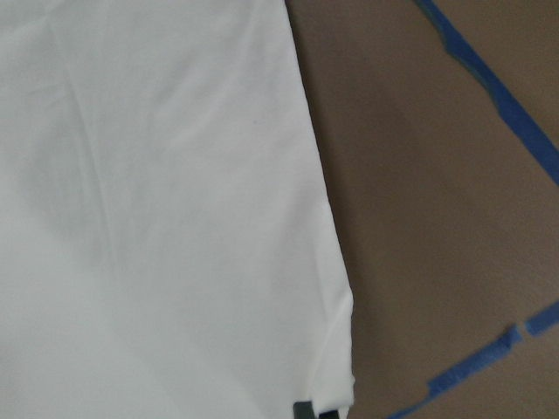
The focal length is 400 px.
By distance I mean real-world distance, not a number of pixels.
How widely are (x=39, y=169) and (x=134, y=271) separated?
8.1 cm

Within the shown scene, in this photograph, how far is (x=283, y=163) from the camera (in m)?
0.214

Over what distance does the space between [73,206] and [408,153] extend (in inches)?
7.54

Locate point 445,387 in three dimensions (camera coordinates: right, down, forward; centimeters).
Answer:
(9.1, 9.8, 22.1)

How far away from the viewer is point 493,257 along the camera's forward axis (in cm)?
20.6

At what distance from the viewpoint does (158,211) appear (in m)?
0.230

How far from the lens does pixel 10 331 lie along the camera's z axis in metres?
0.260

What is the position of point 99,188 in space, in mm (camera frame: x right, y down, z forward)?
(-105, -11, 233)

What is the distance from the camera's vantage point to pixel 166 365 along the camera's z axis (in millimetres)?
245

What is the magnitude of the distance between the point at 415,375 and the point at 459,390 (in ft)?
0.081

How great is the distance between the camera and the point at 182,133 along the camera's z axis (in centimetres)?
22.1

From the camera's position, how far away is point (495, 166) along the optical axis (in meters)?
0.199

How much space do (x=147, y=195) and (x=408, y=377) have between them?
0.586 ft

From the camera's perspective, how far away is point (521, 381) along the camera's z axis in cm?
21.4

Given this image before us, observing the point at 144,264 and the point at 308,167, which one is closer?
the point at 308,167

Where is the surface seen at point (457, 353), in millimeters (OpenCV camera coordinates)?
(95, 79, 217)

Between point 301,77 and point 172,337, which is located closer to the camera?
point 301,77

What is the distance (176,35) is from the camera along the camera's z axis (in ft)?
0.683

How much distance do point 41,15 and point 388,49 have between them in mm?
184

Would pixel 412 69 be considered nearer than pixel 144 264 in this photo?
Yes

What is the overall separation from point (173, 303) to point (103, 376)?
0.071m
